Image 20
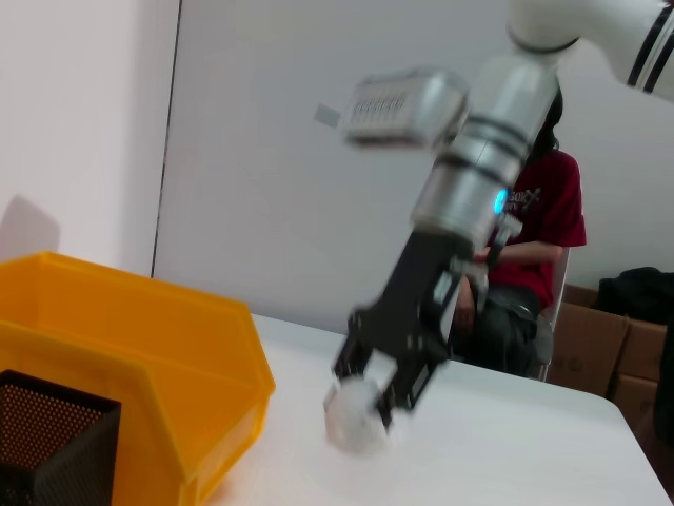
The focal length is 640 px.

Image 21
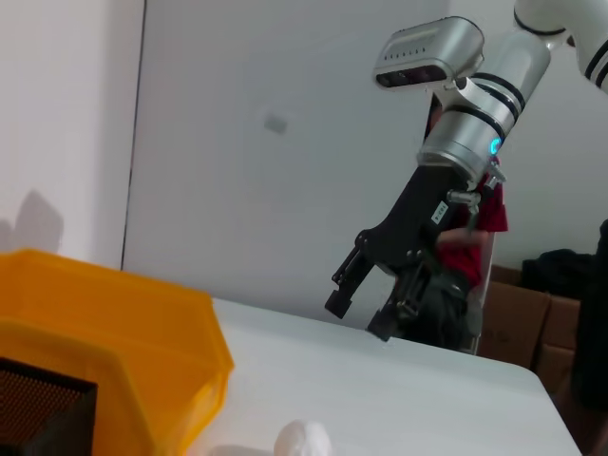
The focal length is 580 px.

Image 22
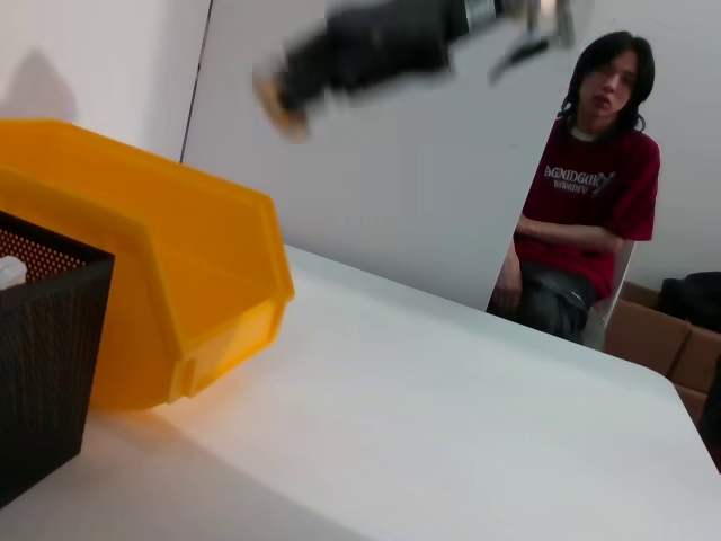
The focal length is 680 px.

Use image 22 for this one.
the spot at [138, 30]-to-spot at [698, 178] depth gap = 2.09 m
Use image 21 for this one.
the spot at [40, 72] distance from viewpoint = 0.59 m
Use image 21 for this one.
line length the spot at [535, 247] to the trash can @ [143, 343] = 2.79 m
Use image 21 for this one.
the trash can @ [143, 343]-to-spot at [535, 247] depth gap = 2.44 m
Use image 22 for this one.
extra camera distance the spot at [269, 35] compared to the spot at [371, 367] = 0.23 m
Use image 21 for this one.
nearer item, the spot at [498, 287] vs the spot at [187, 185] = the spot at [187, 185]
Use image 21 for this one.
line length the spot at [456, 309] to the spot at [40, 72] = 1.57 m
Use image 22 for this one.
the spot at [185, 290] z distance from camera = 0.48 m
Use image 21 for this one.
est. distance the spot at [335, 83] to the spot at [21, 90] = 0.39 m
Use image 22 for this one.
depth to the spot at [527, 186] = 0.76 m
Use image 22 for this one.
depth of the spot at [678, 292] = 2.65 m
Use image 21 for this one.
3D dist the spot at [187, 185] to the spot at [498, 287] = 2.06 m
